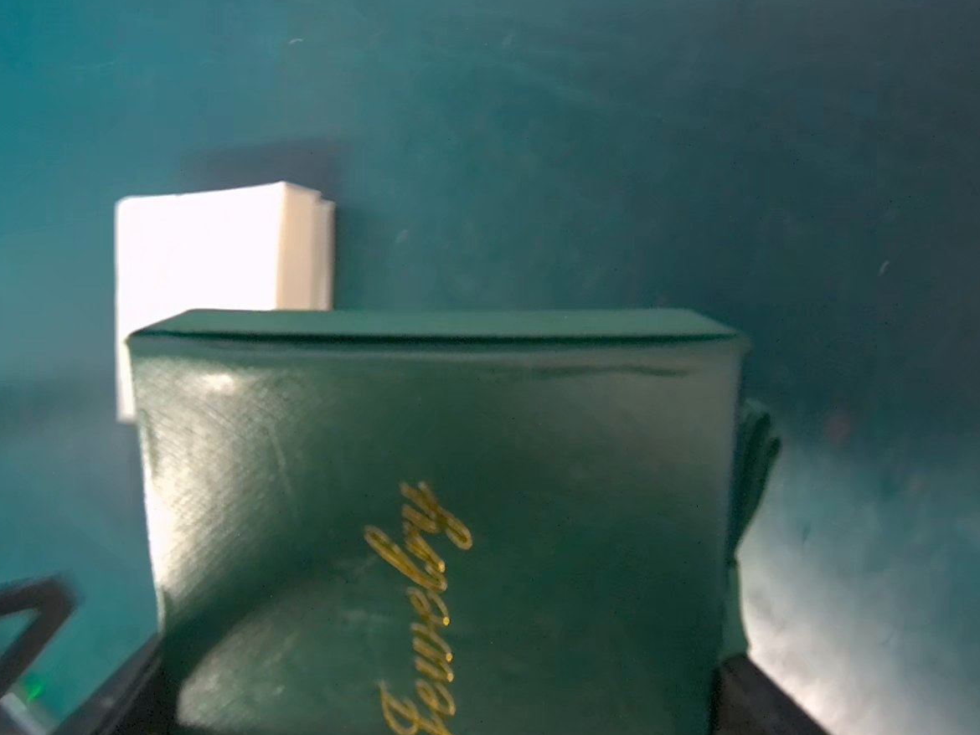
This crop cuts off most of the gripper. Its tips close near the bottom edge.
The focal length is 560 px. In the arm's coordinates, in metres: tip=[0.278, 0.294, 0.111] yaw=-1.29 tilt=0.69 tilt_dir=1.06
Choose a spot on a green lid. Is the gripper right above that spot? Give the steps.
Green lid: at (435, 570)
Where the gripper would land: (449, 684)
Error right in the picture ~ 0.007 m, after correcting for the viewing angle (in raw pixels, the point is left of the landing spot)
Error up in the picture ~ 0.025 m
Picture right, in the arm's axes = (cos(yaw), sin(yaw)) = (cos(-1.29), sin(-1.29)) = (0.277, -0.961)
Picture up, in the arm's axes = (-sin(yaw), cos(yaw)) = (0.961, 0.277)
Move = error right * picture right + error up * picture up = 0.007 * (0.277, -0.961) + 0.025 * (0.961, 0.277) = (0.026, 0.000) m
Goal = tip + move = (0.278, 0.294) + (0.026, 0.000) = (0.304, 0.294) m
Distance to move = sqrt(0.026**2 + 0.000**2) = 0.026 m
Lined up (within 0.02 m)? 0.026 >= 0.02, so no
